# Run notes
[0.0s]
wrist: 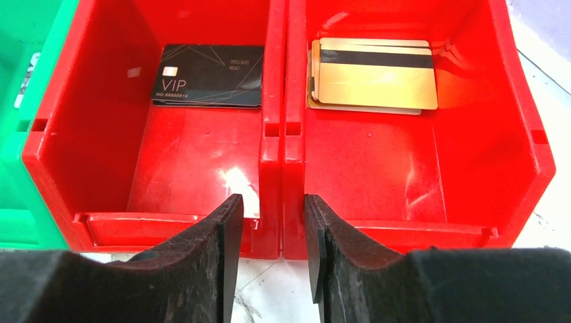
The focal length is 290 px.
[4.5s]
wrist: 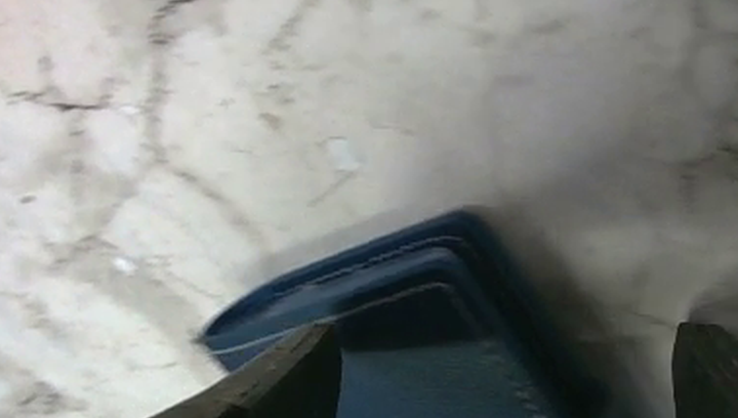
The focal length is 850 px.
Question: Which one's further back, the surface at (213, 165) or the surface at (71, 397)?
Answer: The surface at (71, 397) is the more distant one.

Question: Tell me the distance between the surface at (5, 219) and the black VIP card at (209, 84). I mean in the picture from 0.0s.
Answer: I get 14.9 cm.

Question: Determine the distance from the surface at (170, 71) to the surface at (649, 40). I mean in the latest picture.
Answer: They're about 9.2 cm apart.

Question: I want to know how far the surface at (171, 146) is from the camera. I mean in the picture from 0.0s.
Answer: Somewhere near 21.4 cm.

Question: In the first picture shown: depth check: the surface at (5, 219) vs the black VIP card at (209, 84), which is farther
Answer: Looks like the black VIP card at (209, 84).

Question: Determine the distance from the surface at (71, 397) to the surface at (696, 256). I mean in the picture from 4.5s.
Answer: 21.2 cm or so.

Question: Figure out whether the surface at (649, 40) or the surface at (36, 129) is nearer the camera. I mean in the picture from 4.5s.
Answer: Should be the surface at (649, 40).

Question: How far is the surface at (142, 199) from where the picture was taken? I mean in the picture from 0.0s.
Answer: The camera is 20.0 cm from the surface at (142, 199).

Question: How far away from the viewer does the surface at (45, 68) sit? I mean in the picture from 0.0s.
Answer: Somewhere near 15.5 cm.

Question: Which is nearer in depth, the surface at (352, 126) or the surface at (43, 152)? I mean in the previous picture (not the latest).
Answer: The surface at (43, 152) is in front.

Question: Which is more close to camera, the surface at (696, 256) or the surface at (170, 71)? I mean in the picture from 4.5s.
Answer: That would be the surface at (696, 256).

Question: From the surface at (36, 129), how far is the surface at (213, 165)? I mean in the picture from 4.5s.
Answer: Close to 4.7 cm.

